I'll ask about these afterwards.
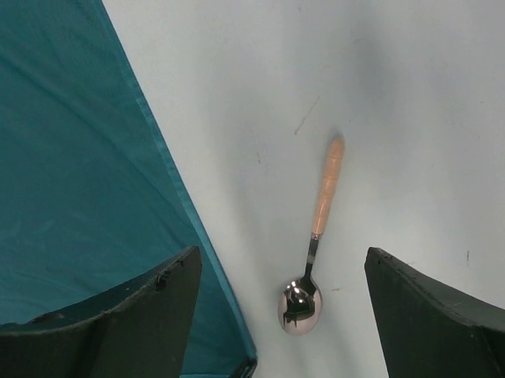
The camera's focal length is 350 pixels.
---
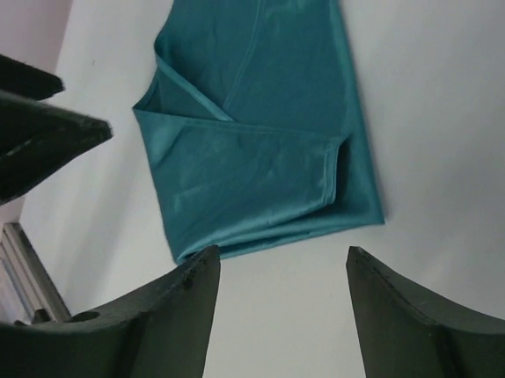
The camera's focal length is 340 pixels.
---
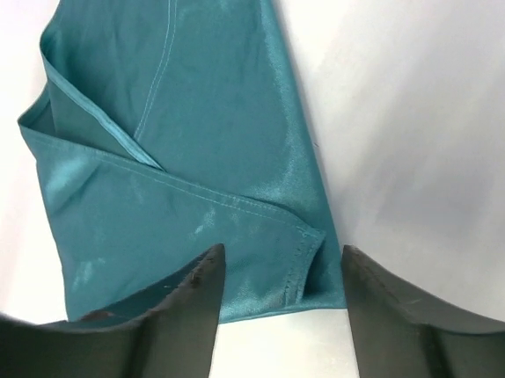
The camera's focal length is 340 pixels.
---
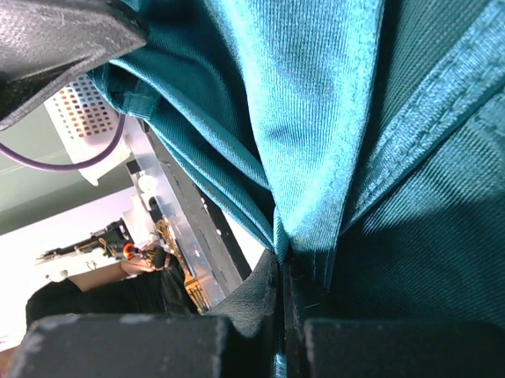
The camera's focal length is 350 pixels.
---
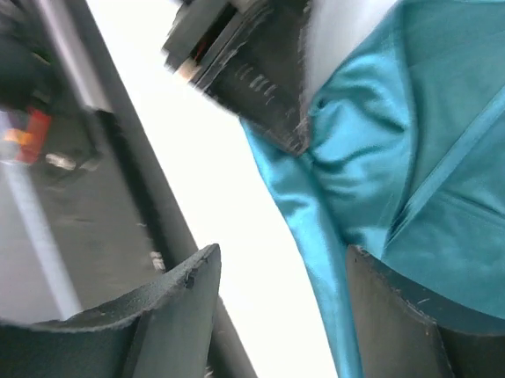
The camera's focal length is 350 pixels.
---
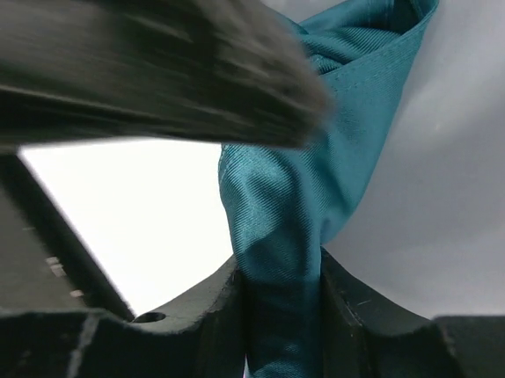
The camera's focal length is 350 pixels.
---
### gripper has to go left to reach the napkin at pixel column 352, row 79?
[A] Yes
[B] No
[B] No

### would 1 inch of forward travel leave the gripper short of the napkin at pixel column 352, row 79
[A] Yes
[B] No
[B] No

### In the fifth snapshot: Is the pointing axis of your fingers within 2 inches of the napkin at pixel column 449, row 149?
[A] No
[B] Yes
[A] No

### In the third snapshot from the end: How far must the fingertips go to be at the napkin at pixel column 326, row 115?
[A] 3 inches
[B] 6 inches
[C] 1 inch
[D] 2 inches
[A] 3 inches

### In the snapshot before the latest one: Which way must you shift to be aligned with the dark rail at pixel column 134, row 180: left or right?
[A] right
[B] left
[B] left

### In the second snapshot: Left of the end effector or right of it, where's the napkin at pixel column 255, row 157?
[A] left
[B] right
[A] left

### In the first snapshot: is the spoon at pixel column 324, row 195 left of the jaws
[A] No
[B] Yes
[A] No

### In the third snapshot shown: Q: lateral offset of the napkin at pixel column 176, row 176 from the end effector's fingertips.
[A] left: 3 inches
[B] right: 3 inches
[A] left: 3 inches

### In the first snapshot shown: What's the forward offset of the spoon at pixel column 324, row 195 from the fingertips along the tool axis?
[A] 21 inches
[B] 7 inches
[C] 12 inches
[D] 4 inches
[D] 4 inches

